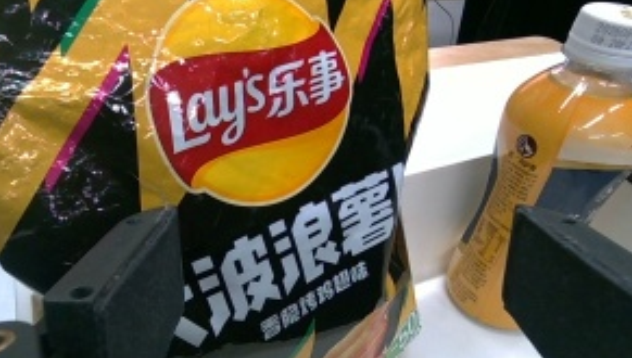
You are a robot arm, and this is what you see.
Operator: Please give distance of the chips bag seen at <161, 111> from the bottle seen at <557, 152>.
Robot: 6.5 inches.
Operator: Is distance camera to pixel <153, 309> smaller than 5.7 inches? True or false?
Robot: True.
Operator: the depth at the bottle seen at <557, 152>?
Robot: 8.0 inches.
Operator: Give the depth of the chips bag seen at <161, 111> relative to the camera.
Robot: 4.3 inches.
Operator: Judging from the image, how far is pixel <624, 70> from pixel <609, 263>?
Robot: 5.9 inches.
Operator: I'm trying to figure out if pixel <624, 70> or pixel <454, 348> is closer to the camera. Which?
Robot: Pixel <624, 70>.
